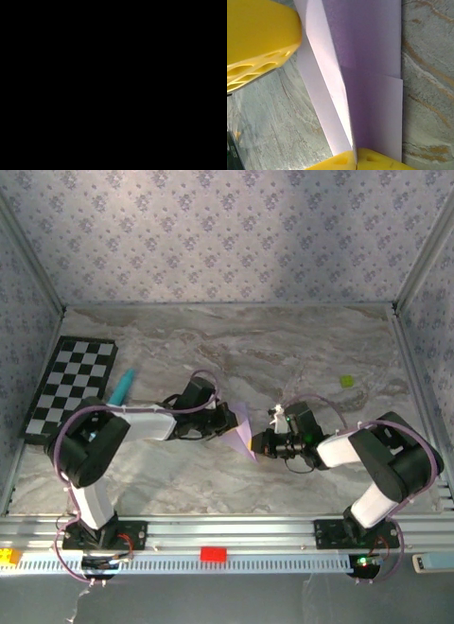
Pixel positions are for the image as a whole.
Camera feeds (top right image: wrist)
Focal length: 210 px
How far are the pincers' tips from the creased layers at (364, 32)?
0.056m
